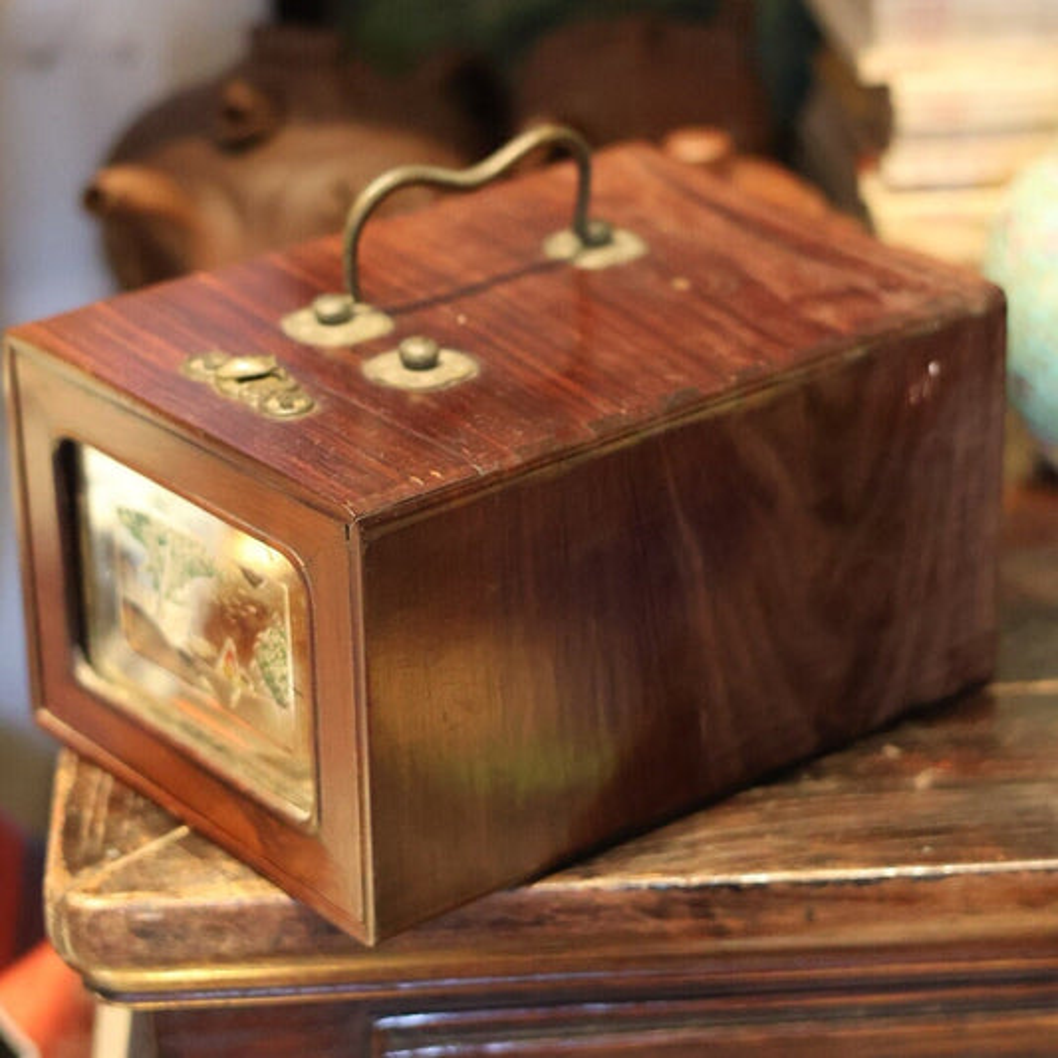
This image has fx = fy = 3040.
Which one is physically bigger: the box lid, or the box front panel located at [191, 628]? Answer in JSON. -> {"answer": "box lid"}
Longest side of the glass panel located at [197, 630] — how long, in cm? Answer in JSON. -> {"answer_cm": 12.1}
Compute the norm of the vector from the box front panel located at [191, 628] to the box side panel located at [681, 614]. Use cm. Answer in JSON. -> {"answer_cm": 13.8}
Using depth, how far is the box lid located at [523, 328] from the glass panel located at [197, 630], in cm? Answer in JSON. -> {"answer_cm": 12.7}
